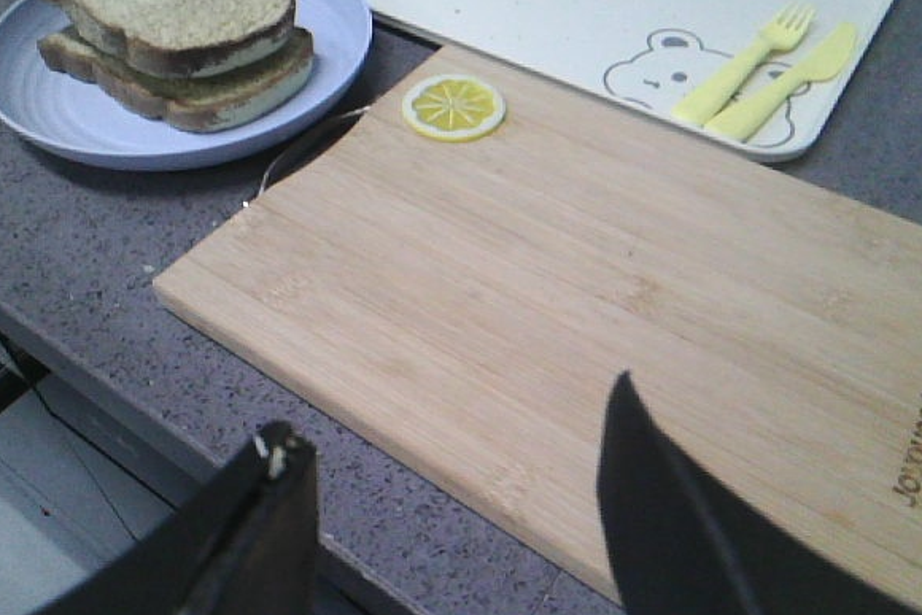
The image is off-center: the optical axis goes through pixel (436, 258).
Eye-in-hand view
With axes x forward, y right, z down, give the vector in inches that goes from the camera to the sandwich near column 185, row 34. (16.5, -5.3, -4.7)
